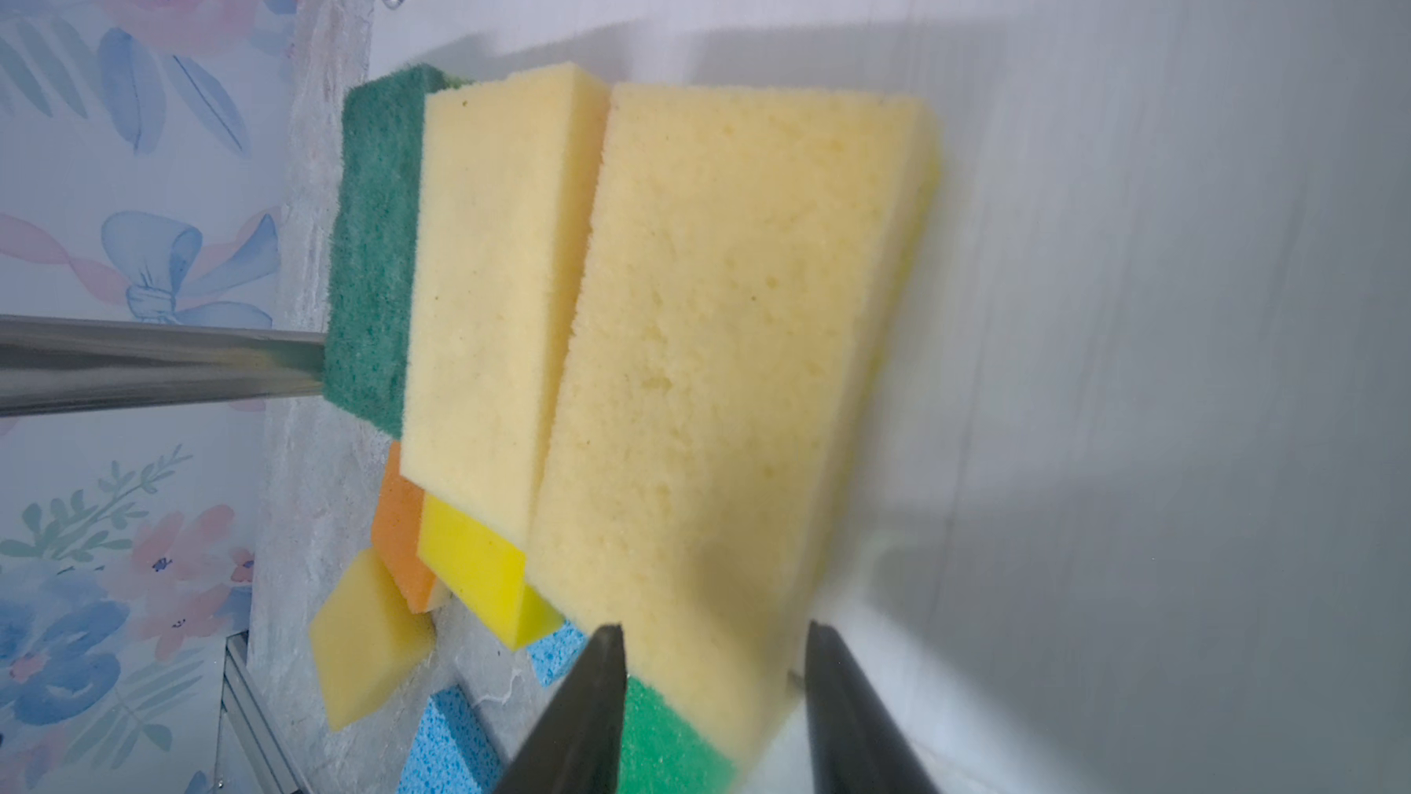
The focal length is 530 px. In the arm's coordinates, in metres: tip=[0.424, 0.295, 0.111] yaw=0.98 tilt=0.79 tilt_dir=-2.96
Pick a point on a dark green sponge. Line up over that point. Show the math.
Dark green sponge: at (374, 233)
Going straight down, the gripper lands at: (738, 634)
Gap right in the picture ≈ -0.147 m
Gap up in the picture ≈ 0.097 m
Picture right, in the arm's axes = (cos(yaw), sin(yaw)) = (cos(0.98), sin(0.98)) = (0.557, 0.830)
Picture up, in the arm's axes = (-sin(yaw), cos(yaw)) = (-0.830, 0.557)
Move = gap right · picture right + gap up · picture up = -0.147 · (0.557, 0.830) + 0.097 · (-0.830, 0.557) = (-0.162, -0.068) m
New position = tip + move = (0.424, 0.295) + (-0.162, -0.068) = (0.262, 0.227) m
Distance to move = √((-0.162)² + (-0.068)²) = 0.176 m
Lined up before moving (within 0.02 m)? 0.176 ≥ 0.02, so no
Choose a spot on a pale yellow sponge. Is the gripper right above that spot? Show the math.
Pale yellow sponge: at (762, 194)
Going straight down, the gripper lands at: (738, 634)
Gap right in the picture ≈ 0.009 m
Gap up in the picture ≈ 0.077 m
Picture right, in the arm's axes = (cos(yaw), sin(yaw)) = (cos(0.98), sin(0.98)) = (0.557, 0.830)
Picture up, in the arm's axes = (-sin(yaw), cos(yaw)) = (-0.830, 0.557)
Move = gap right · picture right + gap up · picture up = 0.009 · (0.557, 0.830) + 0.077 · (-0.830, 0.557) = (-0.059, 0.050) m
New position = tip + move = (0.424, 0.295) + (-0.059, 0.050) = (0.365, 0.345) m
Distance to move = √((-0.059)² + 0.050²) = 0.077 m
Lined up (within 0.02 m)? 0.077 ≥ 0.02, so no
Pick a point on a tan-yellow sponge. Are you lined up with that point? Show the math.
Tan-yellow sponge: at (369, 640)
Going straight down, the gripper lands at: (738, 634)
Gap right in the picture ≈ -0.300 m
Gap up in the picture ≈ -0.094 m
Picture right, in the arm's axes = (cos(yaw), sin(yaw)) = (cos(0.98), sin(0.98)) = (0.557, 0.830)
Picture up, in the arm's axes = (-sin(yaw), cos(yaw)) = (-0.830, 0.557)
Move = gap right · picture right + gap up · picture up = -0.300 · (0.557, 0.830) + (-0.094) · (-0.830, 0.557) = (-0.089, -0.301) m
New position = tip + move = (0.424, 0.295) + (-0.089, -0.301) = (0.335, -0.006) m
Distance to move = √((-0.089)² + (-0.301)²) = 0.314 m
Lined up (within 0.02 m)? 0.314 ≥ 0.02, so no
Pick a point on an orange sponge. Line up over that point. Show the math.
Orange sponge: at (401, 499)
Going straight down, the gripper lands at: (738, 634)
Gap right in the picture ≈ -0.271 m
Gap up in the picture ≈ -0.013 m (as if seen from straight overhead; perspective puts the point's pixel above the landing spot)
Picture right, in the arm's axes = (cos(yaw), sin(yaw)) = (cos(0.98), sin(0.98)) = (0.557, 0.830)
Picture up, in the arm's axes = (-sin(yaw), cos(yaw)) = (-0.830, 0.557)
Move = gap right · picture right + gap up · picture up = -0.271 · (0.557, 0.830) + (-0.013) · (-0.830, 0.557) = (-0.140, -0.232) m
New position = tip + move = (0.424, 0.295) + (-0.140, -0.232) = (0.284, 0.063) m
Distance to move = √((-0.140)² + (-0.232)²) = 0.271 m
Lined up before moving (within 0.02 m)? 0.271 ≥ 0.02, so no
